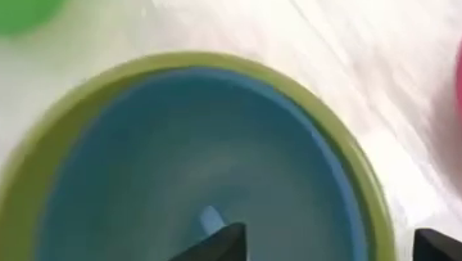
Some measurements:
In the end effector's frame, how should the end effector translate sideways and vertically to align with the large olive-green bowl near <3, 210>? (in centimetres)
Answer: 14.4 centimetres left, then 2.8 centimetres down
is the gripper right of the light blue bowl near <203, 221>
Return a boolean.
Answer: true
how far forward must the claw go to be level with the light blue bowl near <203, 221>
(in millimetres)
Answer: 107 millimetres
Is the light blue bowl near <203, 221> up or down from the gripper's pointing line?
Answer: down
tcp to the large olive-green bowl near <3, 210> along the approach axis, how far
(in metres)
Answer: 0.075 metres
